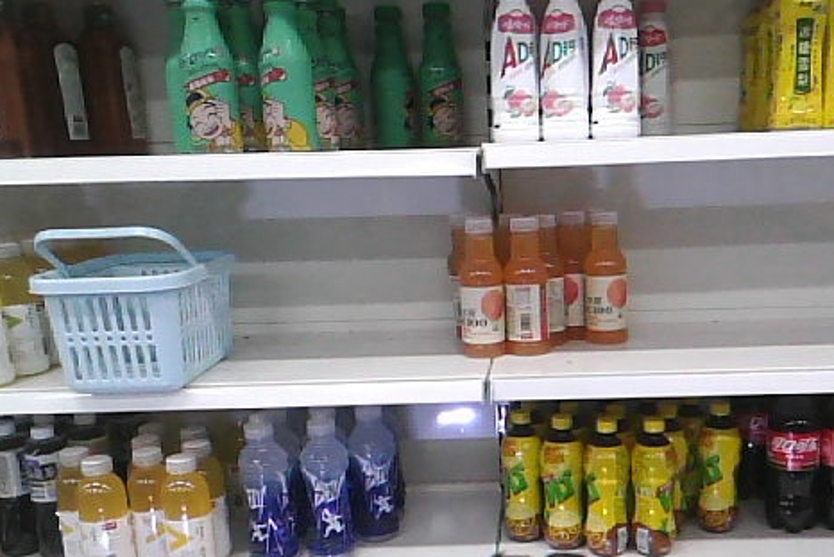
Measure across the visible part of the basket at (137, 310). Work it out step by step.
True size ≈ 25.5 cm
Endpoints: (48, 312), (232, 308)
Size in the image = √((232 - 48)² + (312 - 308)²) = 184 px
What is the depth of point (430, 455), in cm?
157.4
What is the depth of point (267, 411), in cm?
130.2
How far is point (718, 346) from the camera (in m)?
1.30
